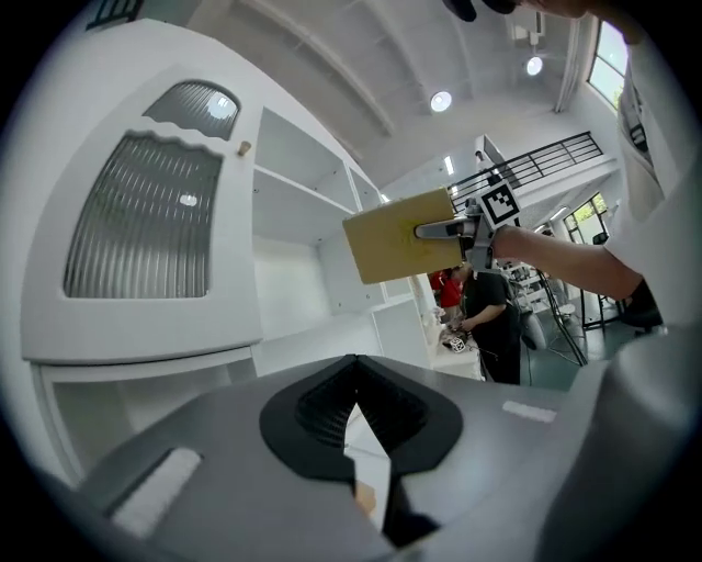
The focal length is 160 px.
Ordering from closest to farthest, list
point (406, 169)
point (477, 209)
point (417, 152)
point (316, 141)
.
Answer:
point (477, 209), point (316, 141), point (417, 152), point (406, 169)

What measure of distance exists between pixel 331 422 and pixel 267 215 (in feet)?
1.520

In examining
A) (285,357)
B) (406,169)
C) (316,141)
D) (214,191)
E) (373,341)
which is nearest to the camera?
(214,191)

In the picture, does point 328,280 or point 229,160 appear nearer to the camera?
point 229,160

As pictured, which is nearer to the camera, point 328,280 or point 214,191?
point 214,191

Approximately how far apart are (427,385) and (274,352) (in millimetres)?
448

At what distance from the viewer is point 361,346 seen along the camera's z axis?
0.699 m

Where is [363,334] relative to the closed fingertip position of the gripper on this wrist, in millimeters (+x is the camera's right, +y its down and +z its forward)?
(45, 199, 628)

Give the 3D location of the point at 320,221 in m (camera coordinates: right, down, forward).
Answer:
(-0.098, -0.183, 0.499)

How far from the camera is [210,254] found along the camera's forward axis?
160mm

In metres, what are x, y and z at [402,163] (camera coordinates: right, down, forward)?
(1.391, -3.256, 3.972)

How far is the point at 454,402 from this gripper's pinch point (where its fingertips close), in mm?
67

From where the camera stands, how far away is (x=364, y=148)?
3591 millimetres

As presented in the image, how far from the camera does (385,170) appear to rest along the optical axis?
4.126 m

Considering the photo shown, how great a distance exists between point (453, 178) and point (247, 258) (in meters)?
6.029

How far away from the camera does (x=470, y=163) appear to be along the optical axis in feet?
12.416

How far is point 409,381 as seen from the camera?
73mm

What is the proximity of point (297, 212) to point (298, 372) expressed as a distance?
0.436 metres

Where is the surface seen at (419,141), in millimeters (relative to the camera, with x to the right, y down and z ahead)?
(1766, -3634, 3421)

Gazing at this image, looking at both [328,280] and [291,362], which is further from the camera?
[328,280]

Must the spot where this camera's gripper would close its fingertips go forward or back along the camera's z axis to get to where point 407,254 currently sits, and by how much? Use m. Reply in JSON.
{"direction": "forward", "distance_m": 0.234}

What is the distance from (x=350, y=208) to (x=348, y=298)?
32.9 centimetres

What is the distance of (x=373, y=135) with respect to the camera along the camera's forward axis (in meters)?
3.327

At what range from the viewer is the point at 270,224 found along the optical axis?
17.33 inches

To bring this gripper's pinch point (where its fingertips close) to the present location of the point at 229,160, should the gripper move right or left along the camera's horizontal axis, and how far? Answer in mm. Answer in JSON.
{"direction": "left", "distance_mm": 209}

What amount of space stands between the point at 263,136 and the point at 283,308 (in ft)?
1.855

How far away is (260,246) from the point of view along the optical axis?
1.554 feet
